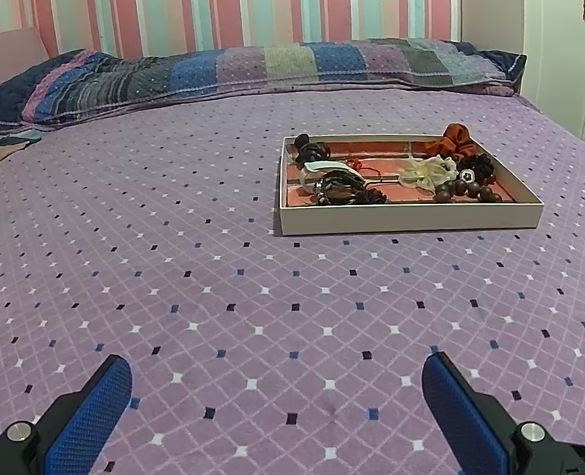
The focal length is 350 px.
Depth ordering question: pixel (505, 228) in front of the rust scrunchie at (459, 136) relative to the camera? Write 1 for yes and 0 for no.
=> 1
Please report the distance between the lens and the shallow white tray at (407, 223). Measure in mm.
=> Approximately 377 mm.
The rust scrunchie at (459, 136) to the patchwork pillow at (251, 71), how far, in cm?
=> Looks like 77.7 cm.
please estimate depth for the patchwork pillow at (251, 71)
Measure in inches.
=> The depth is 42.1 in.
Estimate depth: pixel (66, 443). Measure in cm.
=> 5.7 cm.
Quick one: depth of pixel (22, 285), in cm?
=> About 32.0 cm.
